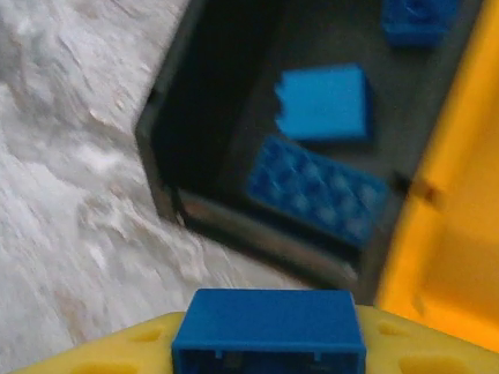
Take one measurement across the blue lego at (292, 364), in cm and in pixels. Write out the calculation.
Real size ≈ 3.0 cm
Opposite edges: (173, 364), (364, 364)
Apparent size = 364 − 173 = 191 px
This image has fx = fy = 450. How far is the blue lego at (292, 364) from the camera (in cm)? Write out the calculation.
Depth = focal length × real size ÷ apparent size = 450 × 3.0 ÷ 191 = 7.1 cm
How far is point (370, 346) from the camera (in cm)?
7.3
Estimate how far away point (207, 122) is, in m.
0.233
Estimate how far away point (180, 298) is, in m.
0.262
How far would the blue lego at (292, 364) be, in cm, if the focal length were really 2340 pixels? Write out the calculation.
Depth = focal length × real size ÷ apparent size = 2340 × 3.0 ÷ 191 = 36.8 cm
